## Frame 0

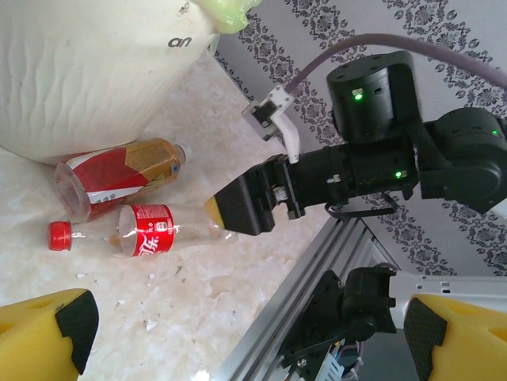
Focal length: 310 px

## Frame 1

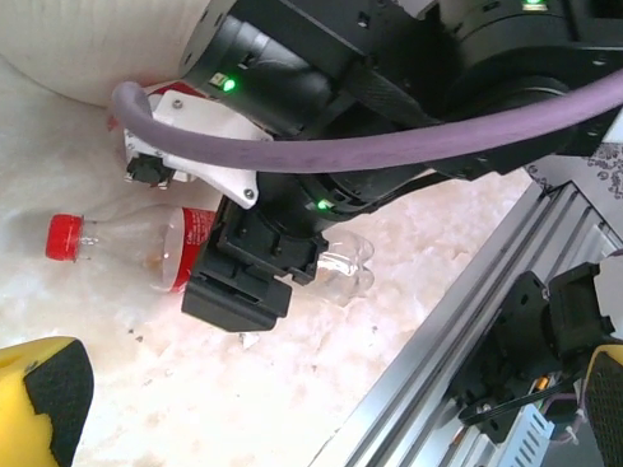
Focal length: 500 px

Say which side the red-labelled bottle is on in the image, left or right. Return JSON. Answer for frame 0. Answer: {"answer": "left"}
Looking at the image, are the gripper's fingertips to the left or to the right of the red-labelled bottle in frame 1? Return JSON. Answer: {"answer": "right"}
